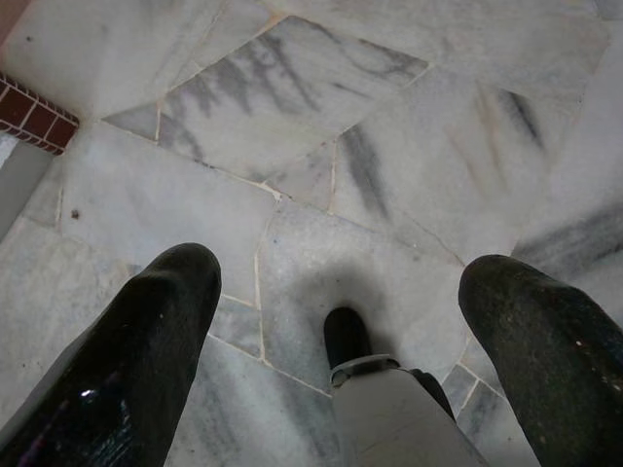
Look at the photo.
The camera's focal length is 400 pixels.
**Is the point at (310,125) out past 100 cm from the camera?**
no

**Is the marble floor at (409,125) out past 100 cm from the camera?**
no

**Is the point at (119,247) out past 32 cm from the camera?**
yes

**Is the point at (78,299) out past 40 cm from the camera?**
yes

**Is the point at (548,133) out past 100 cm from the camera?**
no

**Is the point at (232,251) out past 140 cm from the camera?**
no

